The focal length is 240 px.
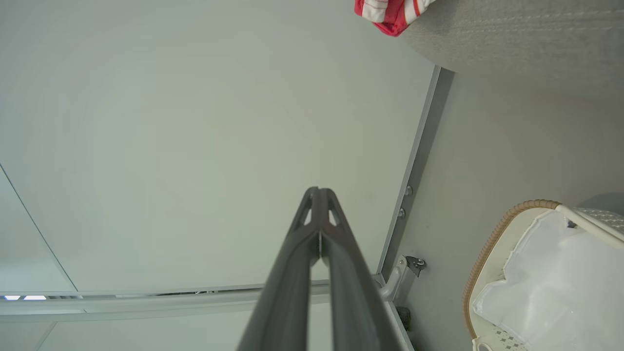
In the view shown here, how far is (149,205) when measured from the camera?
2.332 ft

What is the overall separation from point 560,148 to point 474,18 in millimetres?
401

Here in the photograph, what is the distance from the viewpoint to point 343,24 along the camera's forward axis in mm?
555

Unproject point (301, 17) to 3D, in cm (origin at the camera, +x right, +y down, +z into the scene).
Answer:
(-2.8, -40.7, 54.2)

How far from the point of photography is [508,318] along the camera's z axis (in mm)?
404

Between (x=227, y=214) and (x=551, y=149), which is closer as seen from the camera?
(x=551, y=149)

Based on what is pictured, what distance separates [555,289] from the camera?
0.360 metres

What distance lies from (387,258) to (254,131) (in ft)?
2.364

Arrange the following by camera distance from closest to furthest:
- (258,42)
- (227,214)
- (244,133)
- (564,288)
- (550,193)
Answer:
(564,288), (550,193), (258,42), (244,133), (227,214)

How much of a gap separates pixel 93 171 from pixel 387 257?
1.023 m

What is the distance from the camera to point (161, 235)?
767 millimetres

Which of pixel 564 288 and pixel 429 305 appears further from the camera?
pixel 429 305

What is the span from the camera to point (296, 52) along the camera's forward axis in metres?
0.578

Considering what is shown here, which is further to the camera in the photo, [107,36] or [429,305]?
[429,305]

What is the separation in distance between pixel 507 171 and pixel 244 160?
67.0 centimetres

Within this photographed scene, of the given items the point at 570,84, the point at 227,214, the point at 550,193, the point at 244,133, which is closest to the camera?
the point at 570,84

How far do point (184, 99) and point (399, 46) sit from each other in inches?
22.01

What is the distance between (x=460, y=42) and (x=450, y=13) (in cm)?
2.9

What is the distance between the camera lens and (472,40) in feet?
0.705

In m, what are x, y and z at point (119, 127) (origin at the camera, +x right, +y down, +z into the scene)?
(-0.499, -0.168, 0.594)

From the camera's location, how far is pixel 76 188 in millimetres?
631

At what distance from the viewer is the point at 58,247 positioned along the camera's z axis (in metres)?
0.731

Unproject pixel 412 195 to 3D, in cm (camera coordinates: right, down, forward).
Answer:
(37.6, 0.7, 89.8)
